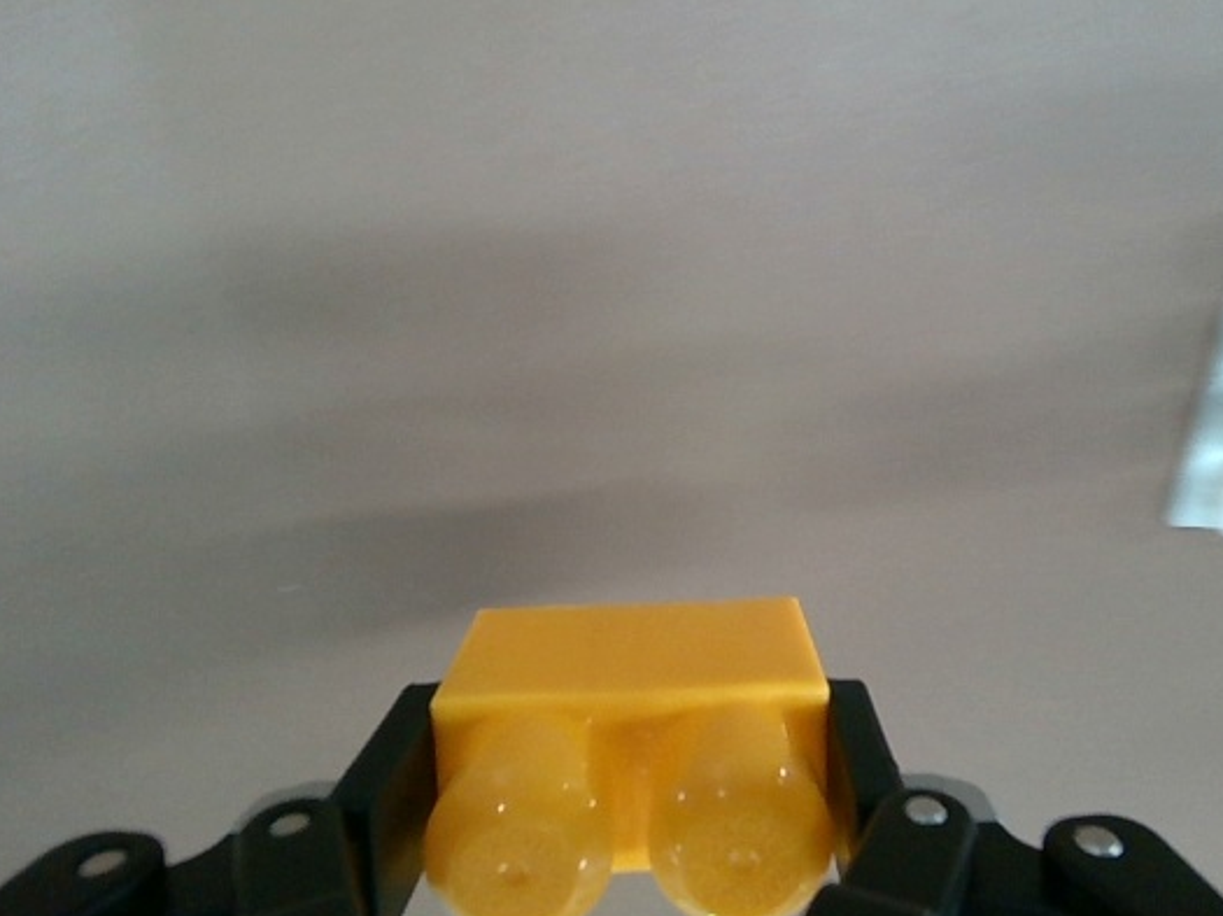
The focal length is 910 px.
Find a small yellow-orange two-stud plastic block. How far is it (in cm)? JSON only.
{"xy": [611, 740], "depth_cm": 13.9}
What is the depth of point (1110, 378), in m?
0.318
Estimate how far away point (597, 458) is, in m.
0.301
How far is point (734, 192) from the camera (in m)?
0.284
